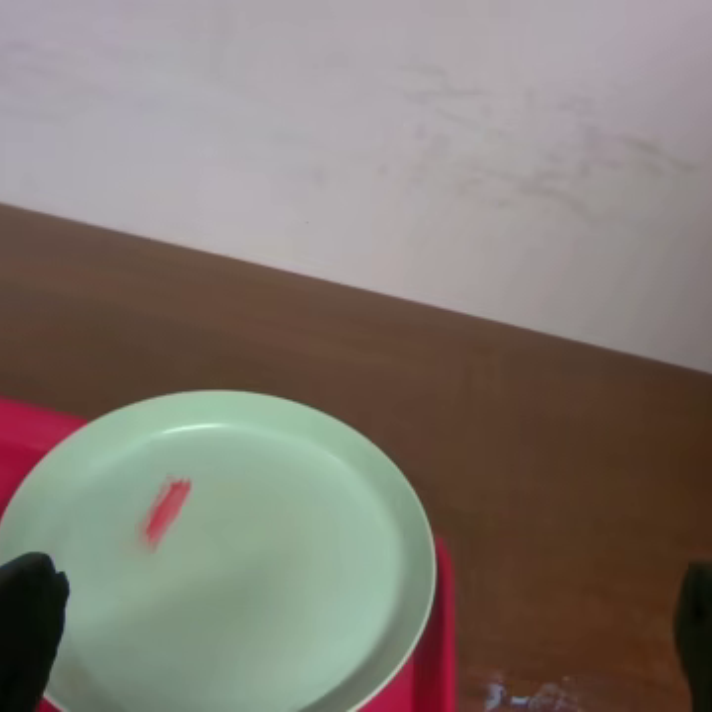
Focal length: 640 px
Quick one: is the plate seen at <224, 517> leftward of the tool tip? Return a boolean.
True

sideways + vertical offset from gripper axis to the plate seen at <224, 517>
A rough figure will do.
Left: 7 centimeters, down: 13 centimeters

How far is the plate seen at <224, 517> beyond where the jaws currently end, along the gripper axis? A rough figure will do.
18 centimeters

